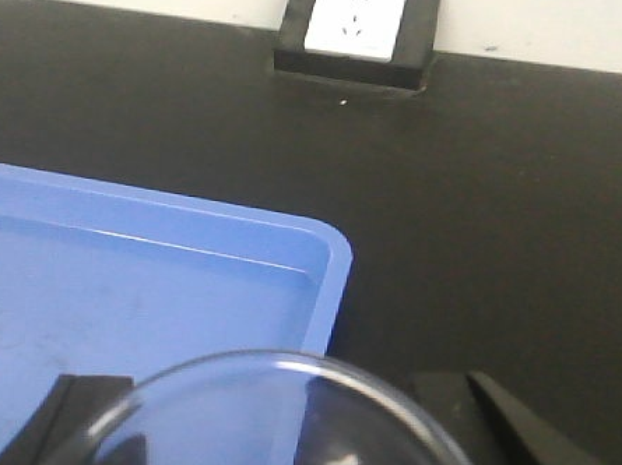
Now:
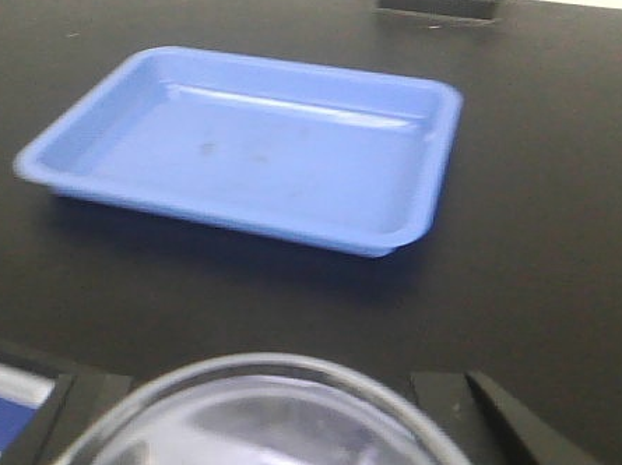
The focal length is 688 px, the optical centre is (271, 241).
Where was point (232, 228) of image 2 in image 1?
out of view
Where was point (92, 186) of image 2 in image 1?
out of view
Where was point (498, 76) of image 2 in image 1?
[418, 186]
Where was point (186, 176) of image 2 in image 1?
out of view
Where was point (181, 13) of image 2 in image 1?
[19, 81]
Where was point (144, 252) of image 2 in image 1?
out of view
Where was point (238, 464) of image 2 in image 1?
out of view
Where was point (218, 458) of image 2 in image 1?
out of view
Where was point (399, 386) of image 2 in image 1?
out of view
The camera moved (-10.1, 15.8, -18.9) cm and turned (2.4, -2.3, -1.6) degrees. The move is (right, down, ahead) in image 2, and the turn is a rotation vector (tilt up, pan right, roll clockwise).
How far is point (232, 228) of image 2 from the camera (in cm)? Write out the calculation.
Same point in image 1: out of view, so can't triangulate
Depth ≈ 52.0 cm
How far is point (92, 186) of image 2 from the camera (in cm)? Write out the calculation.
Same point in image 1: out of view, so can't triangulate
Depth ≈ 52.6 cm
